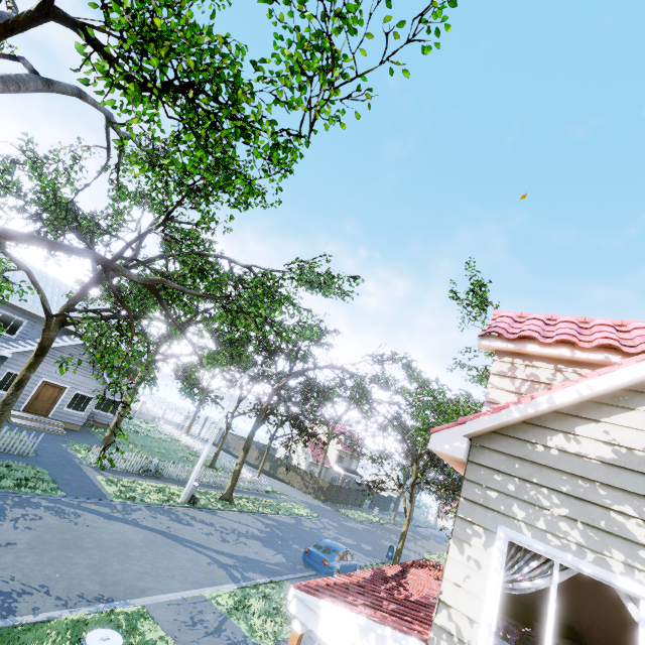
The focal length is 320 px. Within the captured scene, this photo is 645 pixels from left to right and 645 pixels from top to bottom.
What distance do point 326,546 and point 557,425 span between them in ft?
57.1

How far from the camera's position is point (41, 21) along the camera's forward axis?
4.66 m

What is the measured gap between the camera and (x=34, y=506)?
38.7ft

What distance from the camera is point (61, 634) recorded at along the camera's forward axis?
7.00m

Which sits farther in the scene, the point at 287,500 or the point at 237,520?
the point at 287,500

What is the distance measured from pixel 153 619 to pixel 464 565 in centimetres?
920

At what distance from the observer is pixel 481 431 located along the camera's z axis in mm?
4660

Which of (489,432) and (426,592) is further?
(426,592)

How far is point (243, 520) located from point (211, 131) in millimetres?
21136

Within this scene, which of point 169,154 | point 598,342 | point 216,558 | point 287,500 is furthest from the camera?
point 287,500

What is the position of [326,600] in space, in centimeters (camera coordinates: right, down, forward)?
(5, 406, 471)

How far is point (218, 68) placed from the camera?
500cm

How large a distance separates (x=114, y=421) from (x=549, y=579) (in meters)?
23.2

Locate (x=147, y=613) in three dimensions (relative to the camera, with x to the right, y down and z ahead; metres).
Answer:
(-4.79, 7.97, 8.84)

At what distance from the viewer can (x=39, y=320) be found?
2302 centimetres

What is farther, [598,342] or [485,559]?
[598,342]

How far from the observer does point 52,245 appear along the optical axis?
222 inches

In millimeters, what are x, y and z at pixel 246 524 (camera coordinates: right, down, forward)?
(-4564, 12120, 19344)

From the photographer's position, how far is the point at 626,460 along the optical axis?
153 inches

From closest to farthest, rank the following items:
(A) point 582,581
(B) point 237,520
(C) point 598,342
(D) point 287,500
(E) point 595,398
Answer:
1. (E) point 595,398
2. (C) point 598,342
3. (A) point 582,581
4. (B) point 237,520
5. (D) point 287,500

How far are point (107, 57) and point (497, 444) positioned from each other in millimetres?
8318

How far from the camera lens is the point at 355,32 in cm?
491

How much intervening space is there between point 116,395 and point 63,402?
5.43 metres
